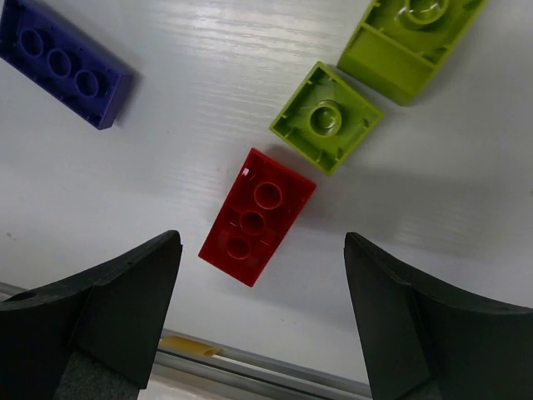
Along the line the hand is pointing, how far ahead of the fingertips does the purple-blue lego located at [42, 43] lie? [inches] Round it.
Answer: 3 inches.
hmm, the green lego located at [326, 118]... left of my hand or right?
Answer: Right.
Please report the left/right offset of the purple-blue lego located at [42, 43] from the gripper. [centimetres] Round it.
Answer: 10 centimetres to the left.
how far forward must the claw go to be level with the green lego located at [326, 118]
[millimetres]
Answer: 26 millimetres.
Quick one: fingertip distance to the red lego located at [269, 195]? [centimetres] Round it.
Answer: 2 centimetres.
